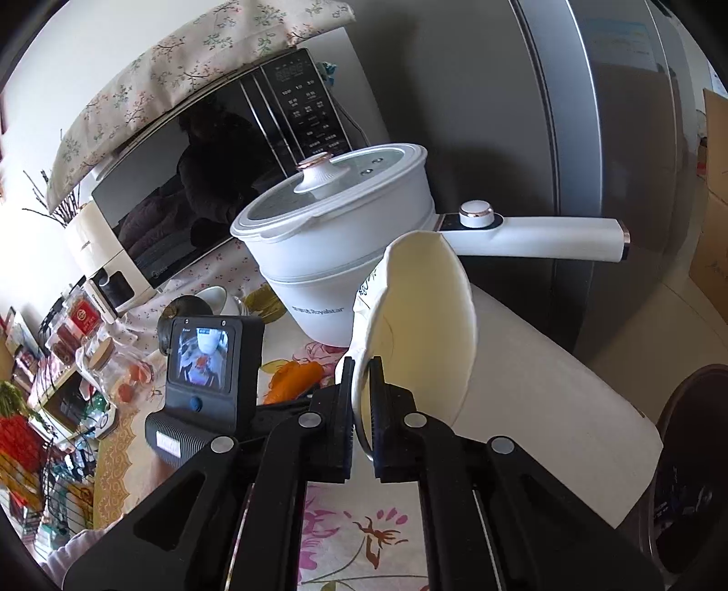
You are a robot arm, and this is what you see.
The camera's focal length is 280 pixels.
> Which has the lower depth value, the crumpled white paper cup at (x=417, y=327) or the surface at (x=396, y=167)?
the crumpled white paper cup at (x=417, y=327)
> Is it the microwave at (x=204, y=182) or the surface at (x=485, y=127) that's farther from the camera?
the microwave at (x=204, y=182)
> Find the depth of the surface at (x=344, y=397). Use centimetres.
9.0 centimetres
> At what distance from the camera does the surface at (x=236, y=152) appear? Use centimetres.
36.7 centimetres
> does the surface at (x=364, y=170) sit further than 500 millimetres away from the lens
no
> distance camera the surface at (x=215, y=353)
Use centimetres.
17.6 centimetres
